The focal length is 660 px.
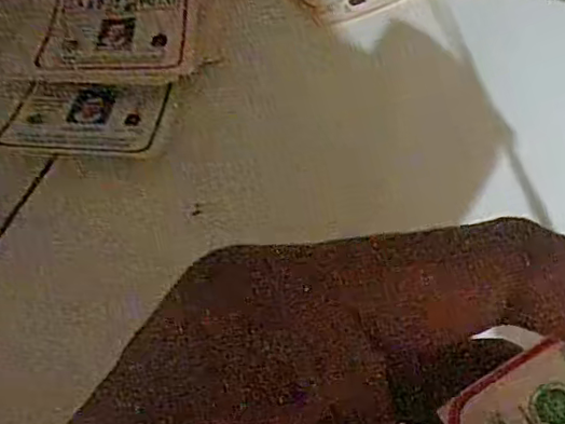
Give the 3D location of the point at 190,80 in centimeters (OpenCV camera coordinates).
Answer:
(-3.4, -4.9, 26.3)

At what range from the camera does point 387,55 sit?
0.276 m

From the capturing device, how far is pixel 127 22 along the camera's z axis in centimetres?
28.0

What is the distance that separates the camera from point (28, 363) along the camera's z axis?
0.820 feet

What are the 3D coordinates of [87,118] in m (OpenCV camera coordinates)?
(-0.070, -0.034, 0.257)

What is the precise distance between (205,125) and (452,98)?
0.097m

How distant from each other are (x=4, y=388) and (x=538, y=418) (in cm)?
19.4

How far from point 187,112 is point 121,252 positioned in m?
0.057

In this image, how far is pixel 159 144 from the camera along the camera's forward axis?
0.245 m

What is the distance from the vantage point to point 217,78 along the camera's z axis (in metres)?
0.265

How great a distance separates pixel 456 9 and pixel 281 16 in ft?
0.248

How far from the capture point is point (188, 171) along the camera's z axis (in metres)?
0.240

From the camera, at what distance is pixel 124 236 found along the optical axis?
0.238 metres

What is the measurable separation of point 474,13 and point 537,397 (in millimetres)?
215

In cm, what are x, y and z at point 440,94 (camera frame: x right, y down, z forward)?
(6.4, -4.7, 26.3)

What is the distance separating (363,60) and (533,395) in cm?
19.0

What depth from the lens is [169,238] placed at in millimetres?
234

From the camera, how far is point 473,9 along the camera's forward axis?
0.288 m
